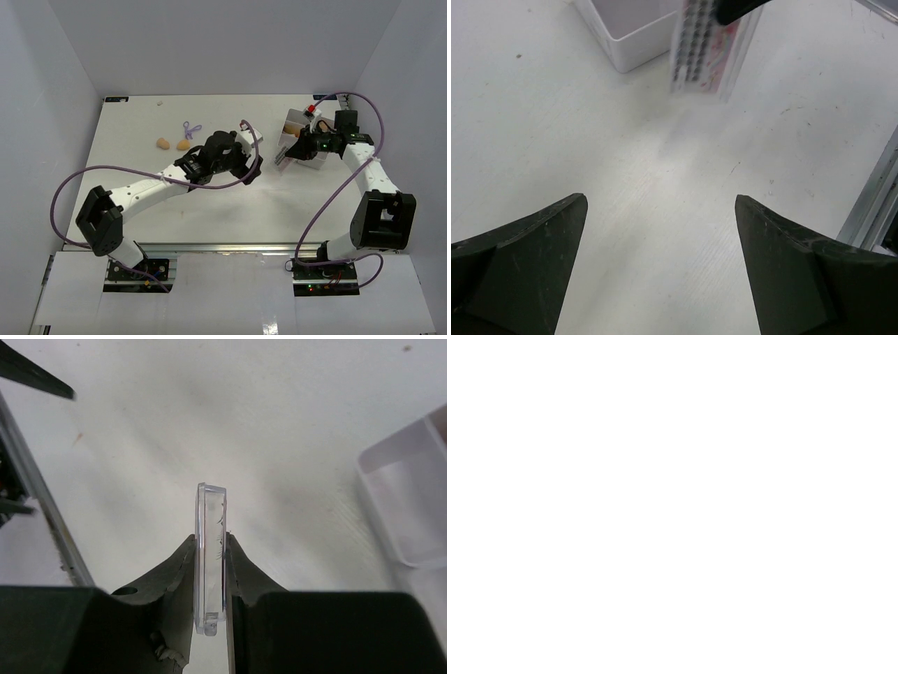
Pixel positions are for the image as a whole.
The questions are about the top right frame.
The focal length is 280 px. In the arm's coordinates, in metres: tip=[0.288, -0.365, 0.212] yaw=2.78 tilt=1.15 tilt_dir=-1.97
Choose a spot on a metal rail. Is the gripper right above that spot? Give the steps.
Metal rail: at (870, 202)
Spot straight below the gripper: (653, 225)
Offset right in the picture ≈ 0.285 m
Offset up in the picture ≈ 0.031 m
Picture right, in the arm's axes = (cos(yaw), sin(yaw)) = (cos(2.78), sin(2.78)) = (-0.935, 0.354)
Picture up, in the arm's axes = (-sin(yaw), cos(yaw)) = (-0.354, -0.935)
Move = offset right × picture right + offset up × picture up = 0.285 × (-0.935, 0.354) + 0.031 × (-0.354, -0.935) = (-0.277, 0.072) m
Goal = tip + move = (0.288, -0.365) + (-0.277, 0.072) = (0.011, -0.293) m
Distance to move = √((-0.277)² + 0.072²) = 0.286 m
Lined up (within 0.02 m)? 0.286 ≥ 0.02, so no
